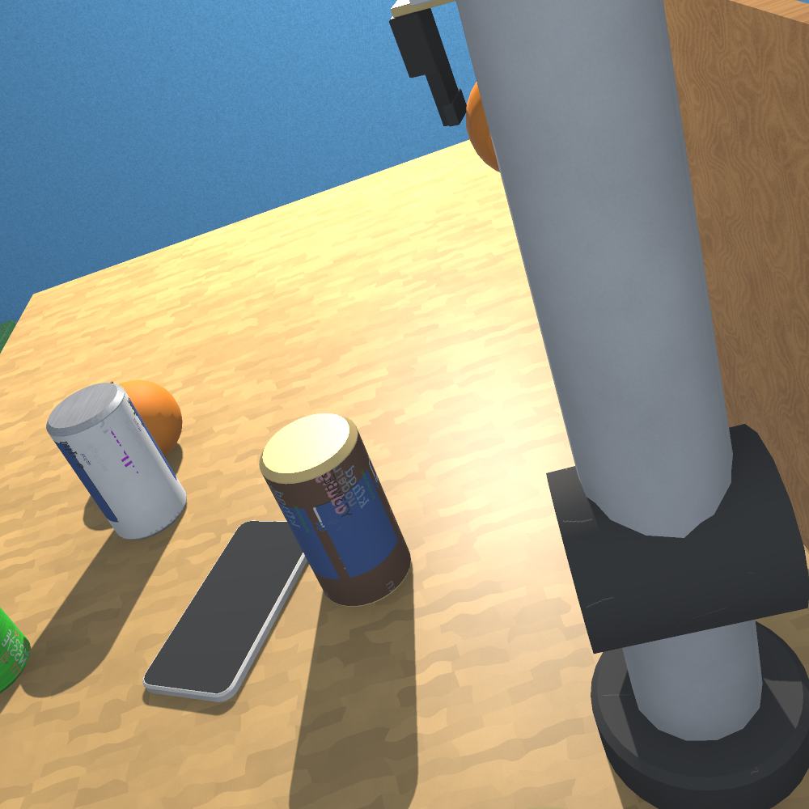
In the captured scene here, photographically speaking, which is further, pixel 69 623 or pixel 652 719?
pixel 69 623

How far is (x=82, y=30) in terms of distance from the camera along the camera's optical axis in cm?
308.2

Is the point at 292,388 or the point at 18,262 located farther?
the point at 18,262

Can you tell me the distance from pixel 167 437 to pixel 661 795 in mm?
533

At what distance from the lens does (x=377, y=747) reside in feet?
1.602

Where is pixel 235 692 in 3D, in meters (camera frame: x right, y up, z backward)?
(-0.108, -0.185, -0.550)

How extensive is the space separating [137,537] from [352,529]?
259 millimetres

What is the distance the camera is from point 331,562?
1.813ft

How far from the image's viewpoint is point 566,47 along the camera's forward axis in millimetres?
246

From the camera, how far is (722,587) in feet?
1.074

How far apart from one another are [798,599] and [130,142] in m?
3.403

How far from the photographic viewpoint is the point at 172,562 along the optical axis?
68.1 cm

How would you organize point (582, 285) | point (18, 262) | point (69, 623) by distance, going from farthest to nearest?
point (18, 262) → point (69, 623) → point (582, 285)

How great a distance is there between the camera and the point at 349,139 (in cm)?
318.2

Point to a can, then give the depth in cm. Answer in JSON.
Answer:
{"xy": [117, 460], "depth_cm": 67.2}

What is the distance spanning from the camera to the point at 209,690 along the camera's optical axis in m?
0.550

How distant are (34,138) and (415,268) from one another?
9.654ft

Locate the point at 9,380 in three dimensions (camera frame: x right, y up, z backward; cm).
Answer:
(-49.8, 3.0, -107.7)
